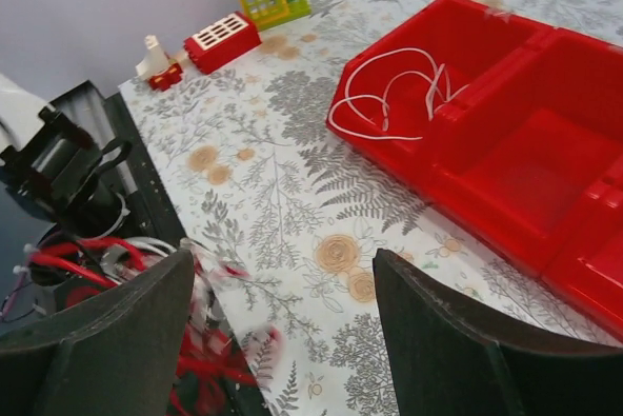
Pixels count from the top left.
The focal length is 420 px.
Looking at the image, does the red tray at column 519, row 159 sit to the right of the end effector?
Yes.
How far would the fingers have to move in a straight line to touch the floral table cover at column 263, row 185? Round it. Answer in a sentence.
Distance from the claw tips to the floral table cover at column 263, row 185 is estimated at 12 inches.
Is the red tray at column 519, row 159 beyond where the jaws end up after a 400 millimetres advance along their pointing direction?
No.
